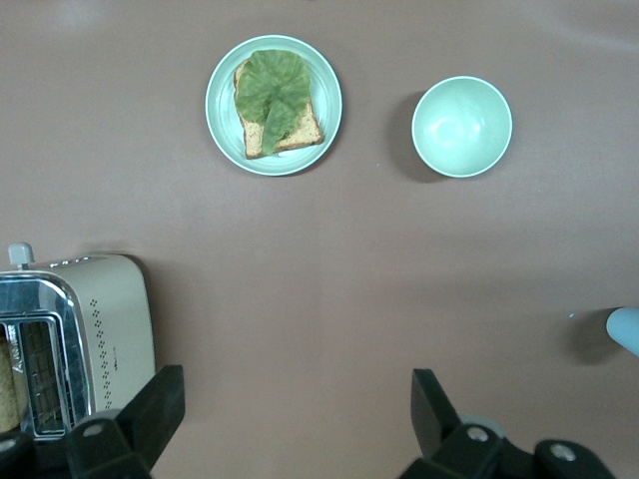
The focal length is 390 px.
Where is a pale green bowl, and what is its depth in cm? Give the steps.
Pixel: (462, 119)
Edge pixels: (462, 76), (462, 177)
Size in the image = 177 - 76 = 101 px
Real size ≈ 13.5 cm
Depth = focal length * real size / size in the image = 390 * 13.5 / 101 = 52.1 cm
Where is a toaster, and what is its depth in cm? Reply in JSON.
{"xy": [74, 314], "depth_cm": 44.0}
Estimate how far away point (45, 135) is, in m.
0.596
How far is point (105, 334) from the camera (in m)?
0.486
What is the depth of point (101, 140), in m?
0.594
